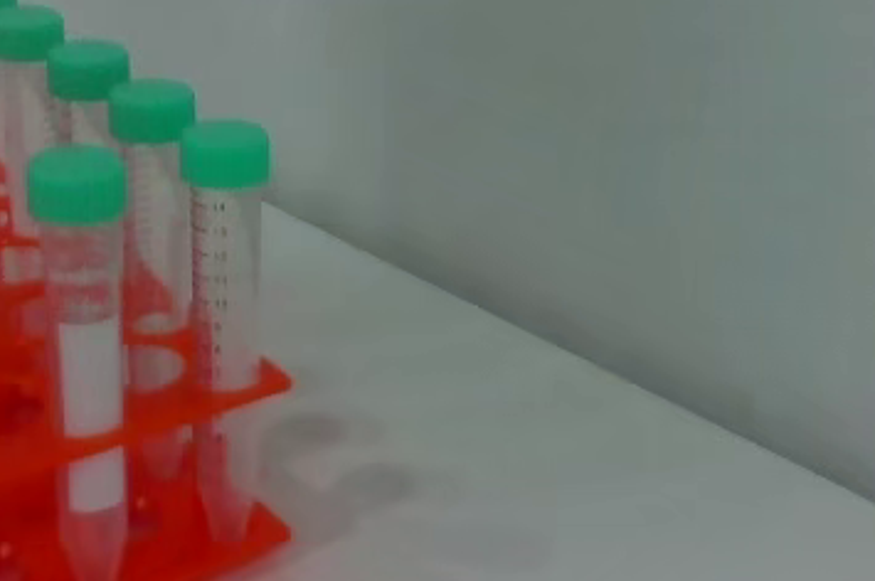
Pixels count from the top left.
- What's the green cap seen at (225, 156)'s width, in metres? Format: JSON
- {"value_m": 0.021}
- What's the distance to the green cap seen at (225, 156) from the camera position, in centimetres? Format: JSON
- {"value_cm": 35.5}
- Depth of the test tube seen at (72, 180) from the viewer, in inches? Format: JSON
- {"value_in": 13.1}
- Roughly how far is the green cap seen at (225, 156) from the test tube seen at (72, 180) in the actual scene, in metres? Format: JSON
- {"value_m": 0.037}
